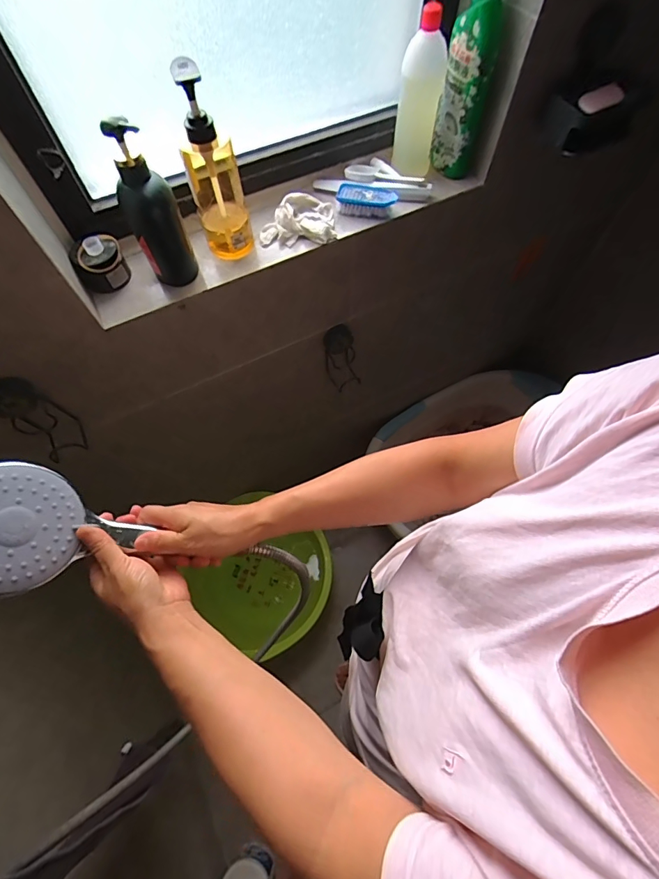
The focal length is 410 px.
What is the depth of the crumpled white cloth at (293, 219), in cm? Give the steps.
Edge pixels: (259, 235), (337, 235)
Physical size parallel to the image plane ≈ 12.3 cm
Size in pixels = 337 − 259 = 78 px
Distance from the camera = focal length × physical size / size in pixels = 410 × 12.3 / 78 = 64.7 cm
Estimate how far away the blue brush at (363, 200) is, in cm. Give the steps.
Edge pixels: (336, 194), (393, 207)
Physical size parallel to the image plane ≈ 9.4 cm
Size in pixels = √((393 − 336)² + (207 − 194)²) = 58 px
Distance from the camera = focal length × physical size / size in pixels = 410 × 9.4 / 58 = 66.4 cm
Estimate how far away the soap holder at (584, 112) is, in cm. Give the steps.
Edge pixels: (542, 117), (632, 117)
Physical size parallel to the image plane ≈ 13.4 cm
Size in pixels = 632 − 542 = 90 px
Distance from the camera = focal length × physical size / size in pixels = 410 × 13.4 / 90 = 61.0 cm
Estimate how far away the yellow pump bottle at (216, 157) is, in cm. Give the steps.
Edge pixels: (181, 55), (236, 260)
Physical size parallel to the image plane ≈ 28.3 cm
Size in pixels = √((236 − 181)² + (260 − 55)²) = 212 px
Distance from the camera = focal length × physical size / size in pixels = 410 × 28.3 / 212 = 54.7 cm
